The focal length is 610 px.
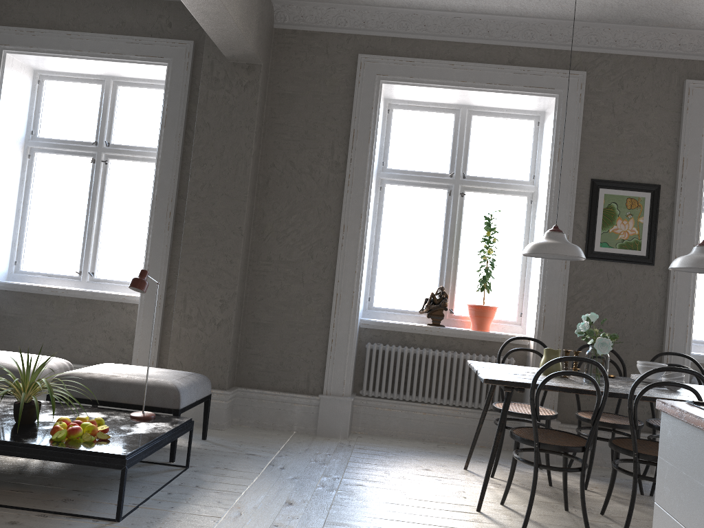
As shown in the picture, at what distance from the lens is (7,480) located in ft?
10.1

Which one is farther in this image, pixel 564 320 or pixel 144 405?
pixel 564 320

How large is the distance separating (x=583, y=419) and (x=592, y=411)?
0.32 metres

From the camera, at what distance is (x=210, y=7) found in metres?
3.76

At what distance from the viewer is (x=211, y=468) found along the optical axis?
3.59 metres

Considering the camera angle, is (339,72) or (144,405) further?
(339,72)

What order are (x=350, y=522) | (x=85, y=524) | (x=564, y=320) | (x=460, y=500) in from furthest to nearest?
(x=564, y=320), (x=460, y=500), (x=350, y=522), (x=85, y=524)

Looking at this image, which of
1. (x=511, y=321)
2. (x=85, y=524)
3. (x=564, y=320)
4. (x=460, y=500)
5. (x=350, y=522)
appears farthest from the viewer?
(x=511, y=321)

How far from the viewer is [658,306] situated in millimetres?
4585

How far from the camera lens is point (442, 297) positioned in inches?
193

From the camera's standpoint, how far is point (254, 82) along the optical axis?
464cm

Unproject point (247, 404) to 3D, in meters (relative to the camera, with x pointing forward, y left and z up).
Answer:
(4.70, 1.01, -1.08)

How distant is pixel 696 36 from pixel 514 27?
1355 mm

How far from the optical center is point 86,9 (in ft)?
16.2

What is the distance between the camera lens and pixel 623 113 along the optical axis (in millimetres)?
4672

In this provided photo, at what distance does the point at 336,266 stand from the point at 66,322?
2.34 m

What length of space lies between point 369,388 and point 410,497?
141 centimetres

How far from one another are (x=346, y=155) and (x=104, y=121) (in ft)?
7.29

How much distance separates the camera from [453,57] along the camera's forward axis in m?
4.77

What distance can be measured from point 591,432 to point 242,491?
73.3 inches

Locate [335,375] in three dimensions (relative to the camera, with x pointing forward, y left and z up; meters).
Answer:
(4.67, 0.33, -0.85)

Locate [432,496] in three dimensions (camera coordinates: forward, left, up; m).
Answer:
(3.50, -0.31, -1.33)

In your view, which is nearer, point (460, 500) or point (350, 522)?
point (350, 522)
